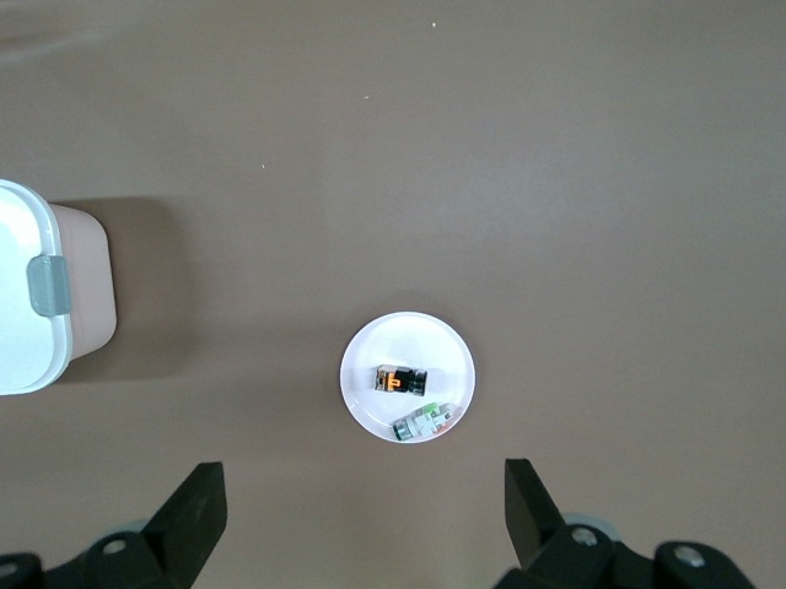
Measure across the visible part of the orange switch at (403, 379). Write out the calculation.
Physical size ≈ 6.6 cm
Opposite edges: (376, 377), (425, 382)
Size in the image = √((425 - 376)² + (382 - 377)²) = 49 px
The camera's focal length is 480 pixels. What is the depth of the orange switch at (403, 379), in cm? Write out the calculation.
Distance from the camera = focal length · physical size / size in the image = 480 · 6.6 / 49 = 64.7 cm
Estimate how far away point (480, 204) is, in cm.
64.1
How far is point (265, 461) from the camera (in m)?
0.686
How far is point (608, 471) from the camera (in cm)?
67.2
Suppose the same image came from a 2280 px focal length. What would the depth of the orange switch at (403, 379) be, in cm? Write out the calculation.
Distance from the camera = focal length · physical size / size in the image = 2280 · 6.6 / 49 = 307.1 cm
